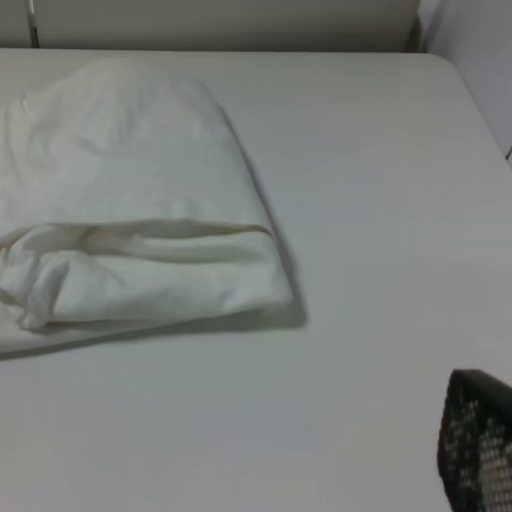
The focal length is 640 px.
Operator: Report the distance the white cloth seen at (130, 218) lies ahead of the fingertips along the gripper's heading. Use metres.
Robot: 0.342m
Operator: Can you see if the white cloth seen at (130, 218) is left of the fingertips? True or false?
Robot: true
